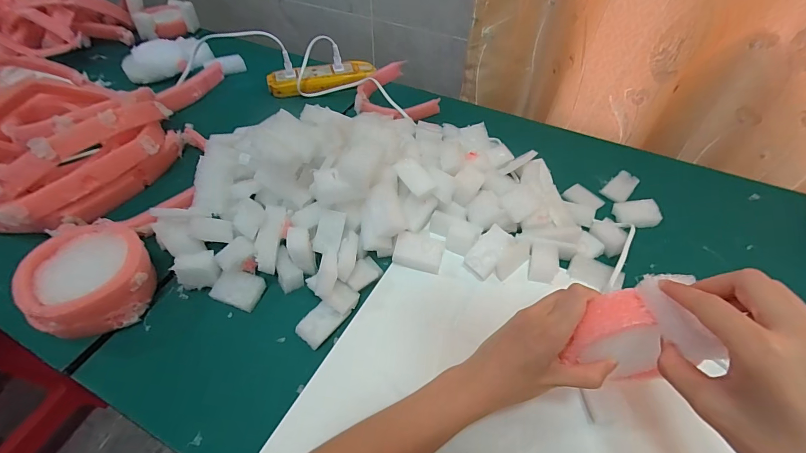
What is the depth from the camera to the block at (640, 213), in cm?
46.3
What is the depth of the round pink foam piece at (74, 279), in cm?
36.7
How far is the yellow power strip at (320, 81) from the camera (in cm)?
63.8
